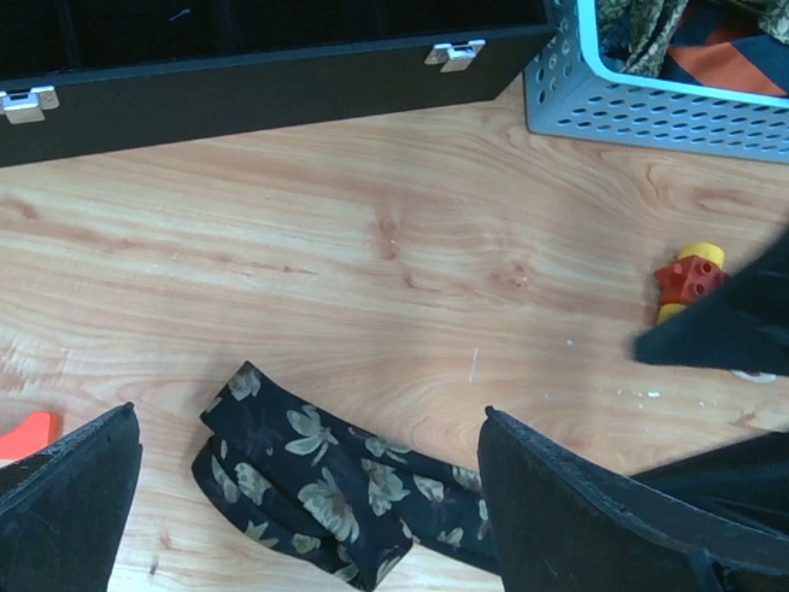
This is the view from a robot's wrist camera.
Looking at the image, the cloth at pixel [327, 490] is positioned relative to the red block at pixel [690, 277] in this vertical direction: down.
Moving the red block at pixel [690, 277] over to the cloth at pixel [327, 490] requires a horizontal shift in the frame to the left.
